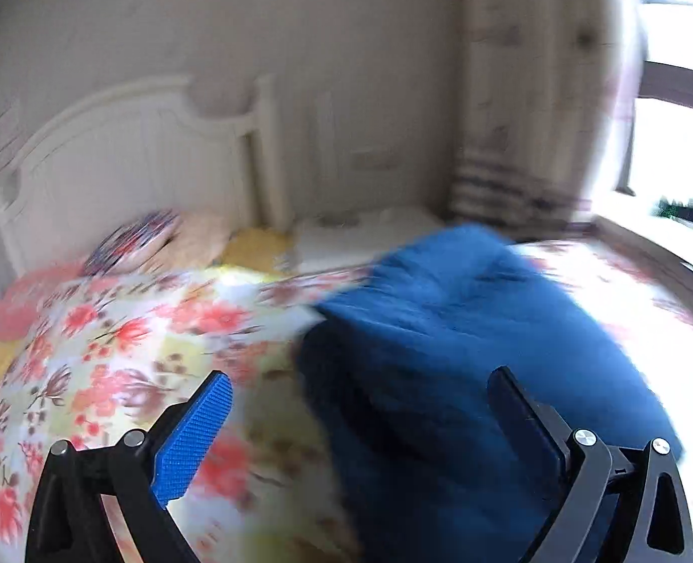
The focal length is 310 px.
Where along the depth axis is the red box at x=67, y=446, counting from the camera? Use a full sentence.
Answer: I can't spot any red box.
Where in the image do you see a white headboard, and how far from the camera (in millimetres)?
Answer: x=131, y=154, 875 mm
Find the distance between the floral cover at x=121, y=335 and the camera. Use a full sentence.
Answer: From where the picture was taken, the floral cover at x=121, y=335 is about 303 mm away.
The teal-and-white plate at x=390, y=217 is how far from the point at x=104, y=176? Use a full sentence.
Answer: This image doesn't seem to have a teal-and-white plate in it.
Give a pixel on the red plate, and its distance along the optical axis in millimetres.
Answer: I can't find the red plate in this picture.
